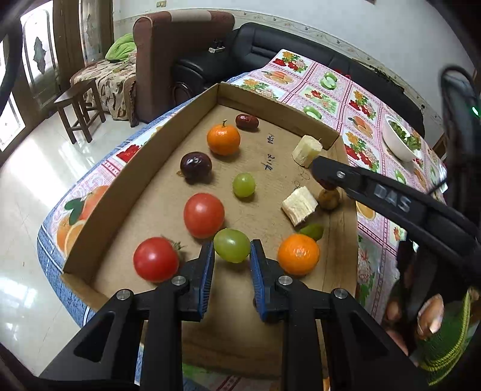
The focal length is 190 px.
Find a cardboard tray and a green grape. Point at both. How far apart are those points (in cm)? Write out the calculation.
Cardboard tray: at (142, 205), depth ≈ 15.7 cm
Green grape: at (231, 243), depth ≈ 11.5 cm
Gap across the image ≈ 8.4 cm
Depth gap = 15.7 − 11.5 = 4.2 cm
Distance = √(gap across the image² + depth gap²) = √(8.4² + 4.2²) = 9.4 cm
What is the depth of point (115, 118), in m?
1.383
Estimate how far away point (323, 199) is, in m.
0.185
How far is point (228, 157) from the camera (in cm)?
20.6
